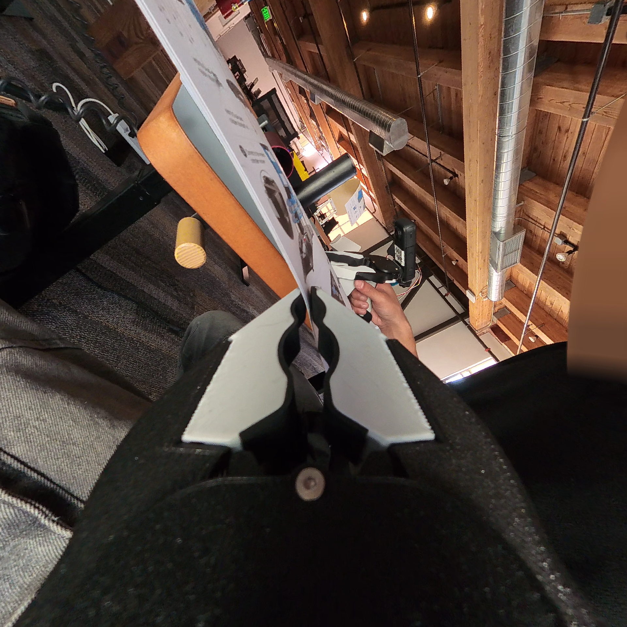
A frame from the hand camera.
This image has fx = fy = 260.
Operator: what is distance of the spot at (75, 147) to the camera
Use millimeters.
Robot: ~1138 mm.
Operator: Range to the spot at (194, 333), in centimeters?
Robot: ~64.9 cm.
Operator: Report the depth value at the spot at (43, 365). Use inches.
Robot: ~7.0 in.
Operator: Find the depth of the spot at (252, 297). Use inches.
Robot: ~82.5 in.
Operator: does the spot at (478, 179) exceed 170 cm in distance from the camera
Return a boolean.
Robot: True
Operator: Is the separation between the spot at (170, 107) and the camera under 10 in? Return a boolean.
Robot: True
